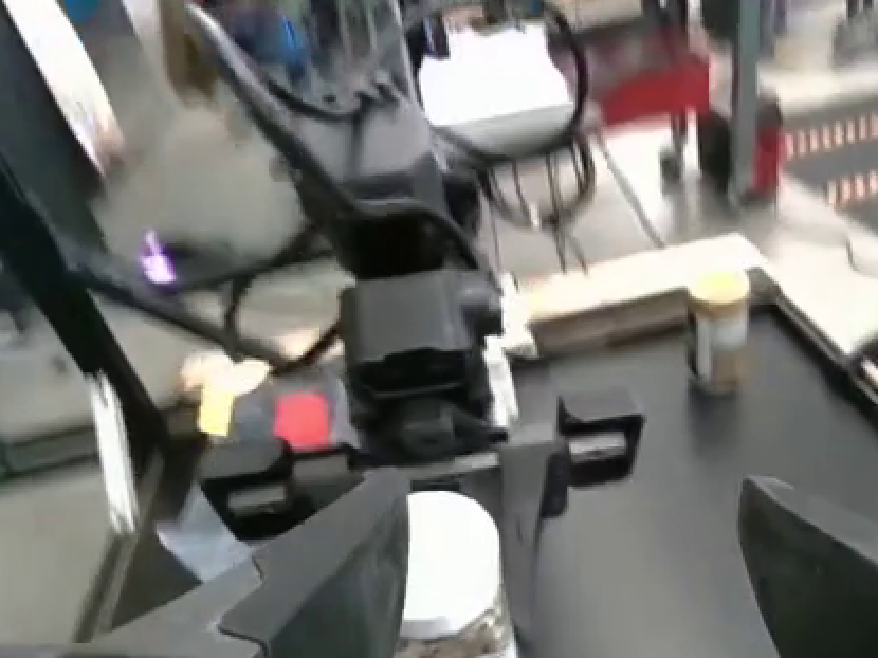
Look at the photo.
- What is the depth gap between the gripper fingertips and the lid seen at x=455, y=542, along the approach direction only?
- 81 millimeters
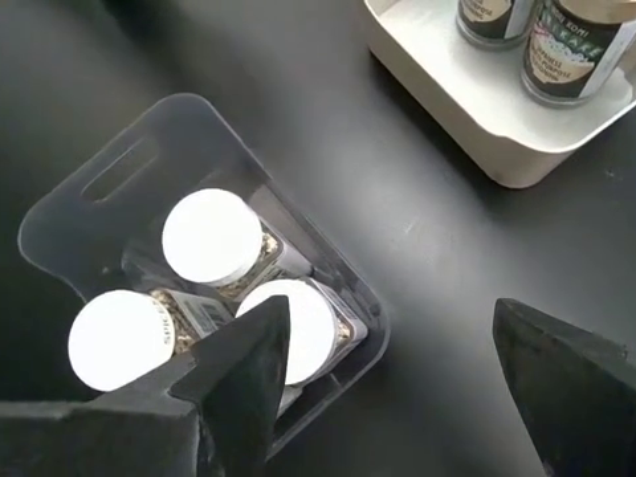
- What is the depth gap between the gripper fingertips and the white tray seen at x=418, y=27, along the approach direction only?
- 274 millimeters
